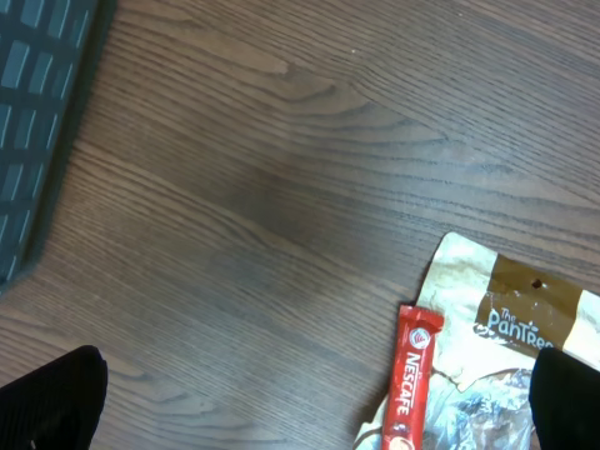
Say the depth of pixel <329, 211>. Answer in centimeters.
Around 32.0 cm.
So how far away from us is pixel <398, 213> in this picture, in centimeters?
Around 31.4 cm.
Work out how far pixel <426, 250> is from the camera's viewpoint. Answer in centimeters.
Around 31.5 cm.
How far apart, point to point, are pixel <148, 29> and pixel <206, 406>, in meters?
Around 0.313 m.
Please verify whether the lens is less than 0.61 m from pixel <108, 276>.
Yes.
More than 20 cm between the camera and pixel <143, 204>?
Yes.
